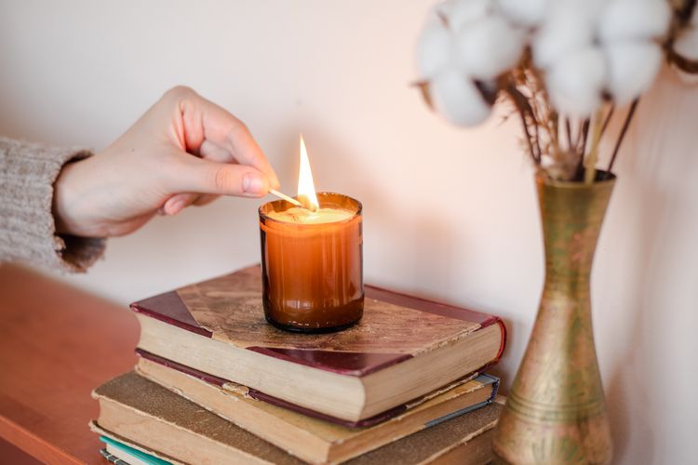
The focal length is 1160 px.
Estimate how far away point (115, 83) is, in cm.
106.7
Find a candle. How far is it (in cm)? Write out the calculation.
Position in the image: (312, 260)
Endpoints: (302, 143), (314, 331)
Size in the image = √((314 − 302)² + (331 − 143)²) = 188 px
Real size ≈ 11.9 cm
Distance = focal length × real size / size in the image = 1160 × 11.9 / 188 = 73.4 cm
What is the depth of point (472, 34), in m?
0.577
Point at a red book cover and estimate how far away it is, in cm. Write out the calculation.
Position in the image: (324, 352)
Endpoints: (131, 305), (503, 347)
Size in the image = √((503 − 131)² + (347 − 305)²) = 374 px
Real size ≈ 24.0 cm
Distance = focal length × real size / size in the image = 1160 × 24.0 / 374 = 74.4 cm
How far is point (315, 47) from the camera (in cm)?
86.4
